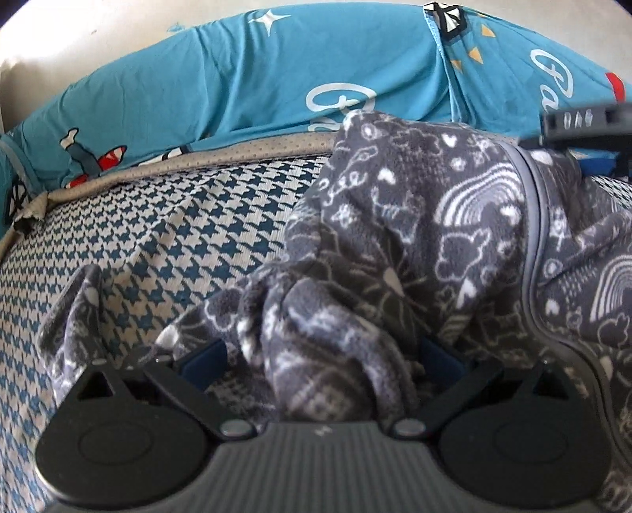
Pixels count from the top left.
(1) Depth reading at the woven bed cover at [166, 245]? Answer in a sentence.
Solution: From the viewpoint of this photo, the woven bed cover at [166, 245] is 21.3 centimetres away.
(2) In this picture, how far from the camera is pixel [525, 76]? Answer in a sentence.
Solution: Relative to the camera, pixel [525, 76] sits at a depth of 23.2 centimetres.
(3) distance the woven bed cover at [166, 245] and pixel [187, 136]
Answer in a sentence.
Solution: The distance from the woven bed cover at [166, 245] to pixel [187, 136] is 17.2 centimetres.
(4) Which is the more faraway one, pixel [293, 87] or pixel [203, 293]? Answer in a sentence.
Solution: Ranking pixel [293, 87] and pixel [203, 293] by depth, the farther comes out as pixel [293, 87].
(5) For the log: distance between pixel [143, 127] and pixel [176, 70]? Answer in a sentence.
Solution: As the crow flies, pixel [143, 127] to pixel [176, 70] is 8.5 centimetres.
